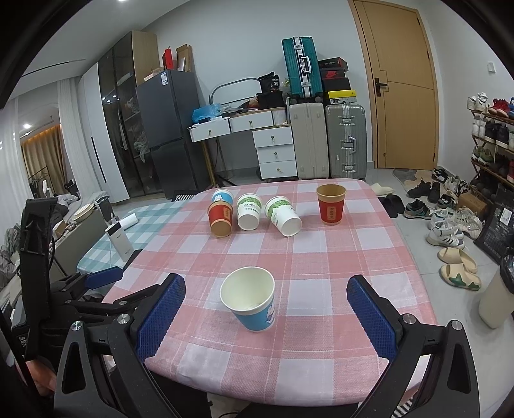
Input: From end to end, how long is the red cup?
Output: 4.0 in
